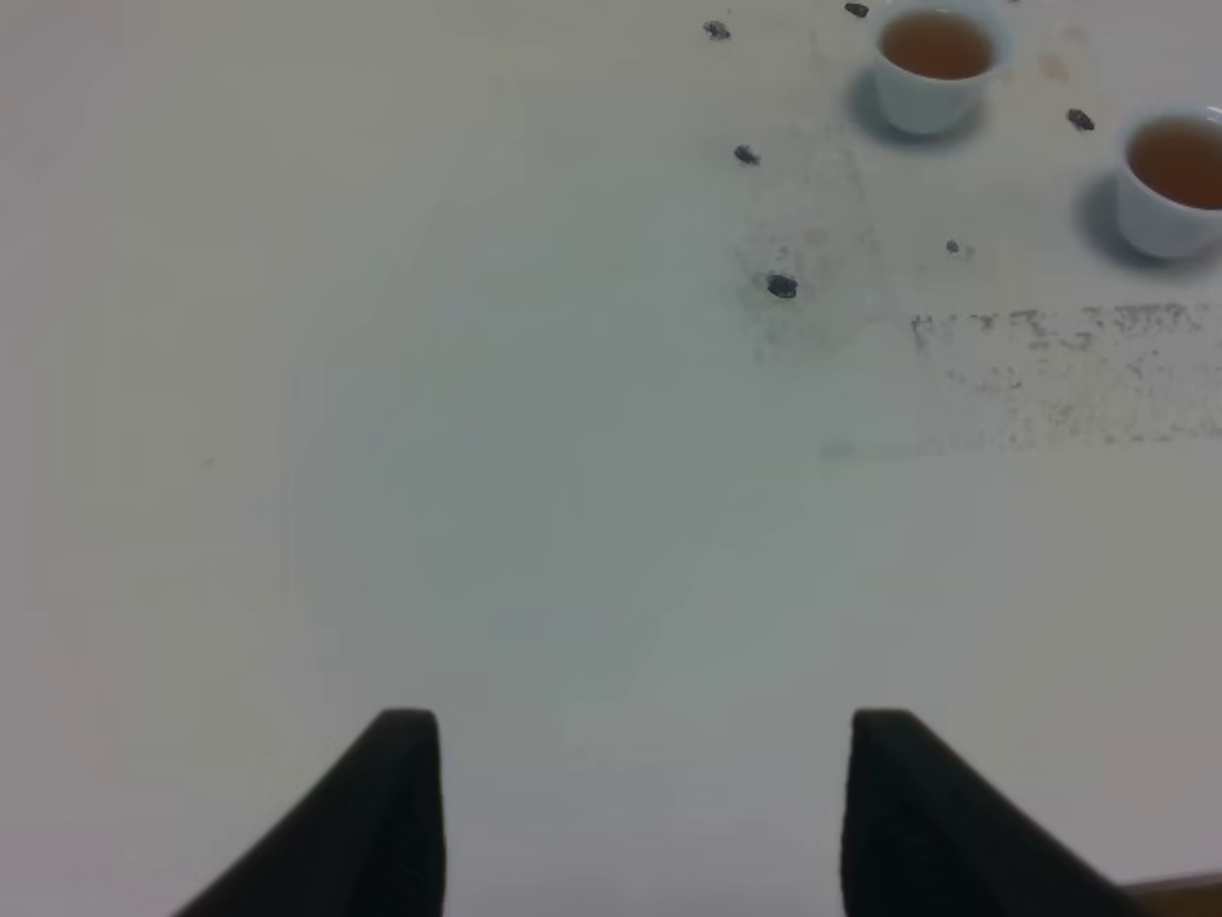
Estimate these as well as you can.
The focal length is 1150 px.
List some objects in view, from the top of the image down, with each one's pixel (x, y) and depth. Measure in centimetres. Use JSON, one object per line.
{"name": "white cup", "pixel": [911, 104], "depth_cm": 46.2}
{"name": "white cup", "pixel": [1152, 222], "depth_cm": 43.0}
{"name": "small black tea leaf", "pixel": [783, 287], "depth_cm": 43.2}

